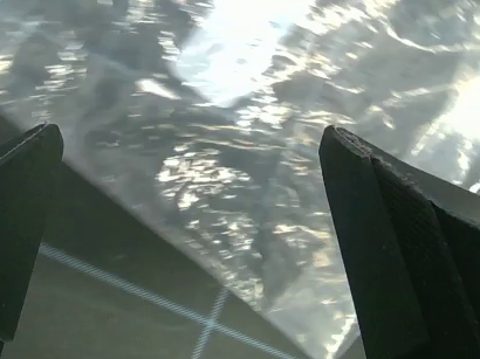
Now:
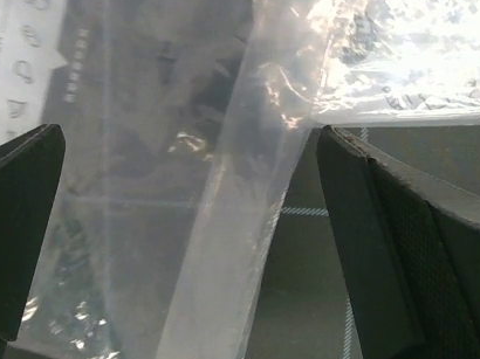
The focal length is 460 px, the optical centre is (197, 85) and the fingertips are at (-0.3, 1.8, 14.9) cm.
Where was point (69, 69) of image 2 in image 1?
[308, 29]
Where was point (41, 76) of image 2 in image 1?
[285, 25]
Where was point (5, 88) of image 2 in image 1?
[252, 24]
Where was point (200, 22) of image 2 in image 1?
[425, 35]
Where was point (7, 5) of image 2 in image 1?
out of view
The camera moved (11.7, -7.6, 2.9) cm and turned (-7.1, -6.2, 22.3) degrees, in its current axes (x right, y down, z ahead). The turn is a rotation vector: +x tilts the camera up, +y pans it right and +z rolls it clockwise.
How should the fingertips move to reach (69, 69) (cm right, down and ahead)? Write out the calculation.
Match in image 1: (308, 29)
Lens distortion: small
Corrected for the turn = (308, 29) rotated by (7.1, 6.2, -22.3) degrees = (322, -82)
Parallax in x = 322 - 69 = 253 px
Pixels from centre = 322 - 197 = 125 px
Depth = (focal length * move right - pixels from centre * move ahead) / parallax = (460 * 11.7 - 125 * 2.9) / 253 = (5382 - 362.5) / 253 = 5019.5 / 253 = 19.8 cm
Right of the camera = (x - centre x) * depth / focal length = (69 - 197) * 19.8 / 460 = -5.5 cm
Down from the camera = (y - centre y) * depth / focal length = (69 - 85) * 19.8 / 460 = -0.7 cm
From the fingertips = (right, down, depth) - fingertips = (-5.5, -0.7, 19.8) - (-0.3, 1.8, 14.9) = (-5.2, -2.5, 4.9) cm
Between the fingers? no
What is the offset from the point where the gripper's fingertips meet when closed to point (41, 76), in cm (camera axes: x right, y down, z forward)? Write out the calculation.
Match in image 1: (285, 25)
Lens distortion: small
Corrected for the turn = (285, 25) rotated by (7.1, 6.2, -22.3) degrees = (297, -76)
Parallax in x = 297 - 41 = 256 px
Pixels from centre = 297 - 197 = 100 px
Depth = (focal length * move right - pixels from centre * move ahead) / parallax = (460 * 11.7 - 100 * 2.9) / 256 = (5382 - 290) / 256 = 5092 / 256 = 19.9 cm
Right of the camera = (x - centre x) * depth / focal length = (41 - 197) * 19.9 / 460 = -6.7 cm
Down from the camera = (y - centre y) * depth / focal length = (76 - 85) * 19.9 / 460 = -0.4 cm
From the fingertips = (right, down, depth) - fingertips = (-6.7, -0.4, 19.9) - (-0.3, 1.8, 14.9) = (-6.4, -2.2, 5.0) cm
Between the fingers? no
